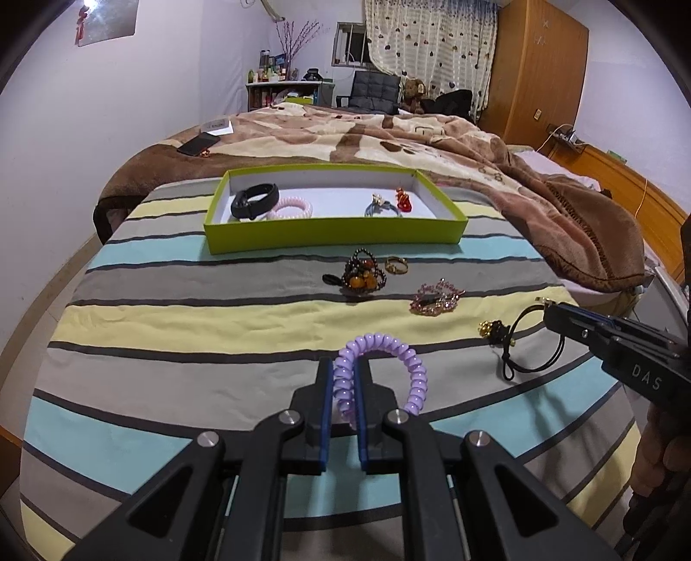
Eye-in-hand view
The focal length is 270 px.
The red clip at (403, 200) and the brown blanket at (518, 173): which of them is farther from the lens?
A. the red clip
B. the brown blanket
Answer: B
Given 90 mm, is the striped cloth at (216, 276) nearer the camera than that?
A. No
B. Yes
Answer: A
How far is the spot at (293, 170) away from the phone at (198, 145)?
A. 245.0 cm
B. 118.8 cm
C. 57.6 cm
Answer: C
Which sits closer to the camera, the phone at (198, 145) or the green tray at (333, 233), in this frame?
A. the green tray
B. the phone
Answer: A
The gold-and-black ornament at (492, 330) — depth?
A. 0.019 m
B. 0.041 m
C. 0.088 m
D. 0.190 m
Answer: D
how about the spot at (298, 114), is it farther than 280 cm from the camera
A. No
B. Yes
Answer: A
